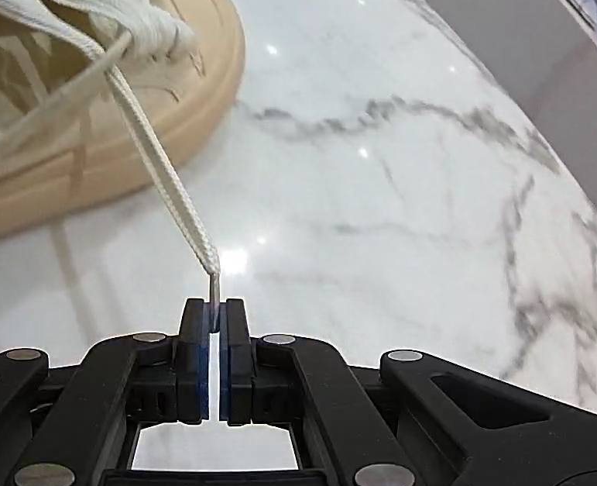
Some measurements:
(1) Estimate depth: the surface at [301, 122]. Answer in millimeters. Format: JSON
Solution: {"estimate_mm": 374}
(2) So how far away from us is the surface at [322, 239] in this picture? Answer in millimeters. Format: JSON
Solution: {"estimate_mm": 341}
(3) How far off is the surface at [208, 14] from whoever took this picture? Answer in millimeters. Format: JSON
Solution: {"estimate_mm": 278}
